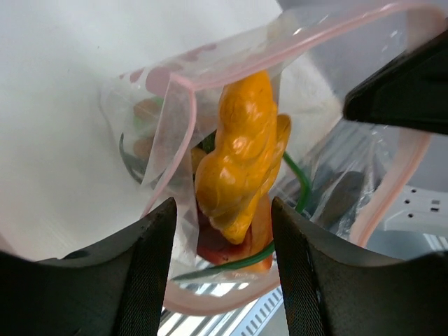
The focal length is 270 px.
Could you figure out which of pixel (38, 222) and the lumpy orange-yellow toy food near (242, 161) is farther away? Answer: Pixel (38, 222).
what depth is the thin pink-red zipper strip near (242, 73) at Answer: 0.117 meters.
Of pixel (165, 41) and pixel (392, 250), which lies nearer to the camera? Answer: Pixel (165, 41).
